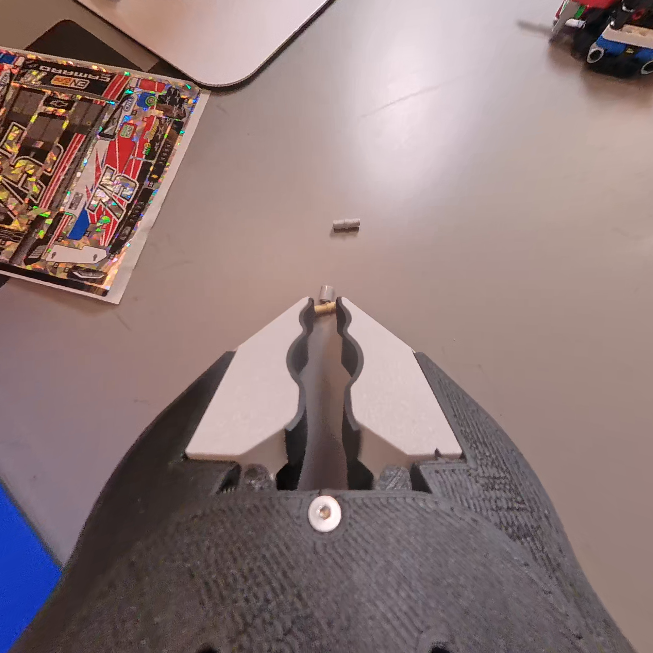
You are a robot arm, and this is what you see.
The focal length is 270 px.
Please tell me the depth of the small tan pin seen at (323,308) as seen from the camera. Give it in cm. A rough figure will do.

15 cm

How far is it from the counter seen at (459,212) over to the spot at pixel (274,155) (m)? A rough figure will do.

0.12 m

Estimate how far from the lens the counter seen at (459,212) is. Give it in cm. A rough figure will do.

16 cm

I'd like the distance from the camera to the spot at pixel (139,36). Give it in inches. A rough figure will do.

8 in

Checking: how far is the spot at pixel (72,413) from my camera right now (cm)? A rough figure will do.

15 cm

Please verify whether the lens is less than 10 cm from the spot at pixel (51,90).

No

